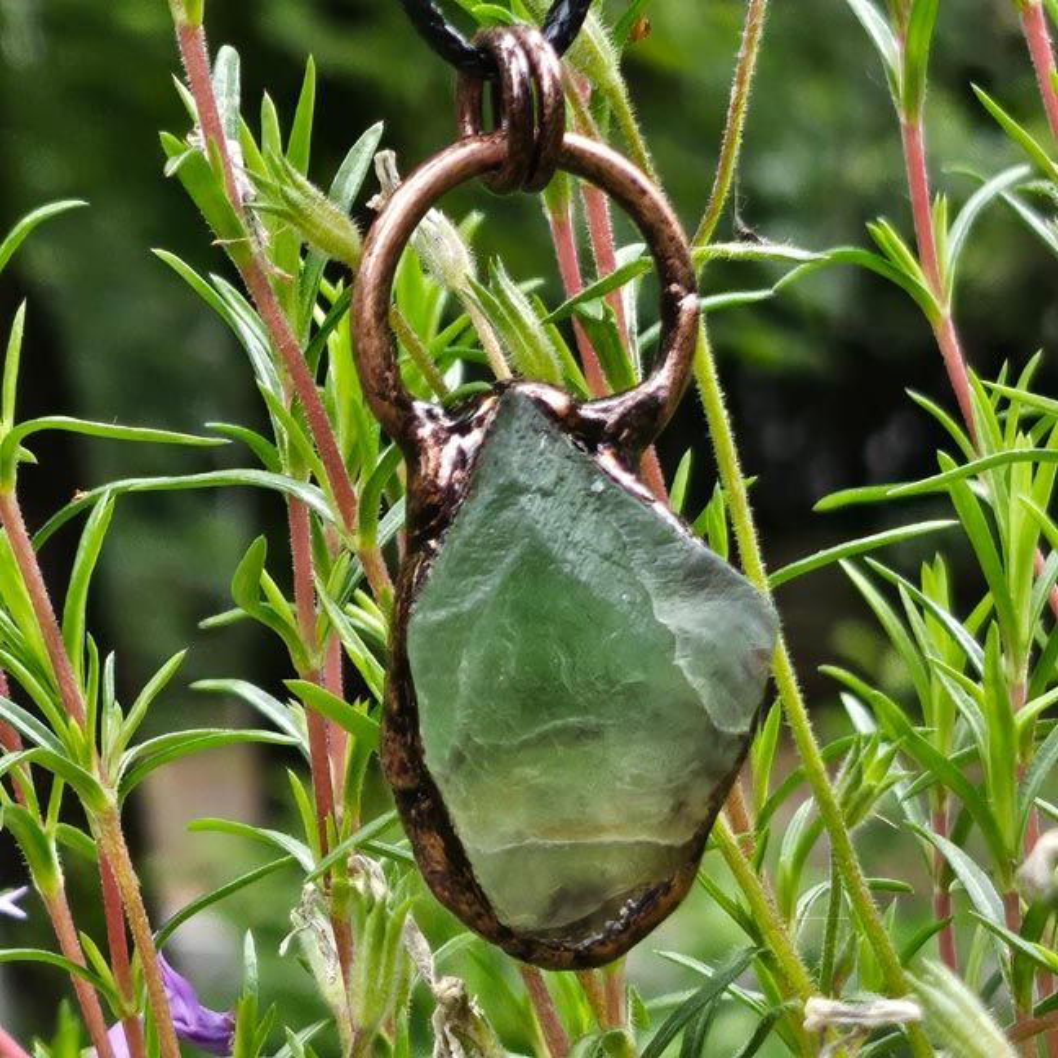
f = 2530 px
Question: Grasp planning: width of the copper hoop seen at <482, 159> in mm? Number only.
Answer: 19

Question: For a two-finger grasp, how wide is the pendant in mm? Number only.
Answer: 18

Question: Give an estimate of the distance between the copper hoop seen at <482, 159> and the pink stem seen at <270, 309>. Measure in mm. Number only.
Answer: 25

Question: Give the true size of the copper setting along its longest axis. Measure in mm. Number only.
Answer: 50

